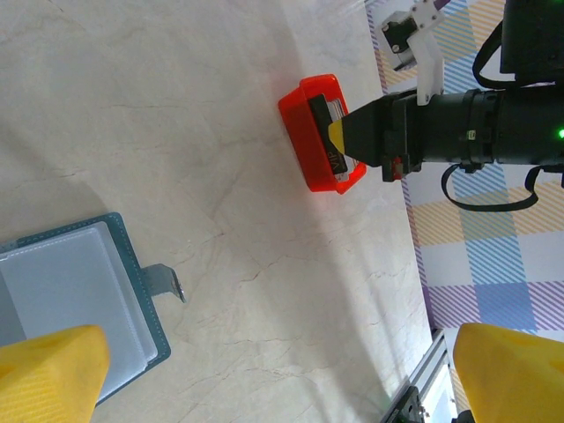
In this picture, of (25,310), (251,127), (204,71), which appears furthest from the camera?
(251,127)

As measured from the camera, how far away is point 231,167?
1.047 ft

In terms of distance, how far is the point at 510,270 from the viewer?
64.5cm

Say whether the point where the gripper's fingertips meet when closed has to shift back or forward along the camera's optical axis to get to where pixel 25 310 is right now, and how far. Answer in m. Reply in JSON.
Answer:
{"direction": "forward", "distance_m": 0.081}

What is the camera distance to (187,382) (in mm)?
247

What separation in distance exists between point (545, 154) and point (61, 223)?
31.7 cm

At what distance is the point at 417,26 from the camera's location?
264 millimetres

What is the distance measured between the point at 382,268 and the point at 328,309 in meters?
0.17

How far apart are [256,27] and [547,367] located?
40.5 cm

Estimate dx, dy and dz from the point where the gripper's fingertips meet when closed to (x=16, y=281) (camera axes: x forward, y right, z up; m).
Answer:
(0.081, -0.133, 0.000)

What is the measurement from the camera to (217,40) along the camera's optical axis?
13.06 inches

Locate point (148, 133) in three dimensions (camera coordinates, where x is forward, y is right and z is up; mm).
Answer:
(257, -96, 59)

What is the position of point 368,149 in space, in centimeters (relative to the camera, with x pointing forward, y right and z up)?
(30.5, 8.1, 5.6)

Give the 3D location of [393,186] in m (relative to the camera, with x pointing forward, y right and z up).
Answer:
(0.638, 0.215, 0.049)

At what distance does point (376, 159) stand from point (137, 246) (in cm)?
20.8

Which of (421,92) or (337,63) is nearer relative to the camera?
(421,92)

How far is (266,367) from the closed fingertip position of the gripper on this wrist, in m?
0.24

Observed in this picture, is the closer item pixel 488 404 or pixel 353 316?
pixel 488 404

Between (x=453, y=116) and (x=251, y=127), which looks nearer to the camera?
(x=453, y=116)

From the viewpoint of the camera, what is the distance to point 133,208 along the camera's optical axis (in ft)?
0.78

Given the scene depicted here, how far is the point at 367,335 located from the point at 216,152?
0.32 meters

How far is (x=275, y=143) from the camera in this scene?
37.8 centimetres

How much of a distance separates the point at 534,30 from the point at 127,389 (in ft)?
1.12

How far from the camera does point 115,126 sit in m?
0.24

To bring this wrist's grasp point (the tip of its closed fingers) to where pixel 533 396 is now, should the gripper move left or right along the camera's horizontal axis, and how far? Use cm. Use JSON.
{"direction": "right", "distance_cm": 4.8}

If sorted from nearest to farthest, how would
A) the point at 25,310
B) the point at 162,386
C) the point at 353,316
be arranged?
the point at 25,310, the point at 162,386, the point at 353,316

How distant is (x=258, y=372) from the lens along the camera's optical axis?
303 mm
